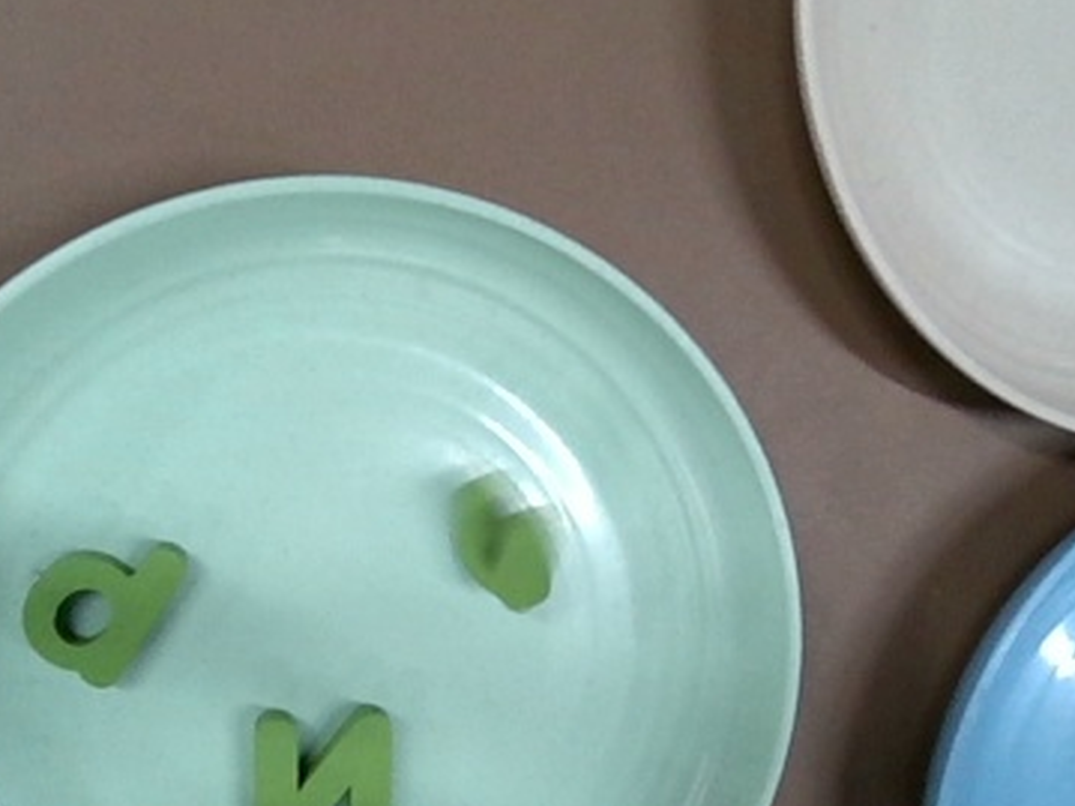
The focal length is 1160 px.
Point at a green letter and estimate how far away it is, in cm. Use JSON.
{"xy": [294, 795], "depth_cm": 24.6}
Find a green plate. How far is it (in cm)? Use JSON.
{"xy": [262, 376], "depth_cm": 24.1}
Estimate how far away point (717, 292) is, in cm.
26.9
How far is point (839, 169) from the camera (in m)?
0.248
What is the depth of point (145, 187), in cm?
23.8
